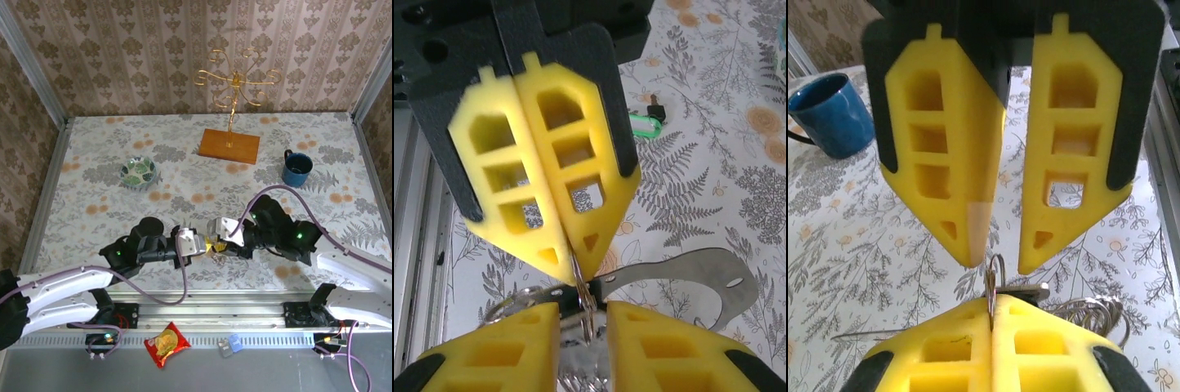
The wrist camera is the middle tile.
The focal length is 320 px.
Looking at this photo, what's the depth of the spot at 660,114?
About 33.3 cm.
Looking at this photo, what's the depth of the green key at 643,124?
About 32.0 cm.
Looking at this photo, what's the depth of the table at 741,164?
About 32.2 cm.
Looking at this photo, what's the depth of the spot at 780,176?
About 32.2 cm.
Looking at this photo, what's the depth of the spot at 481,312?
About 22.9 cm.
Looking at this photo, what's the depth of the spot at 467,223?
About 8.7 cm.
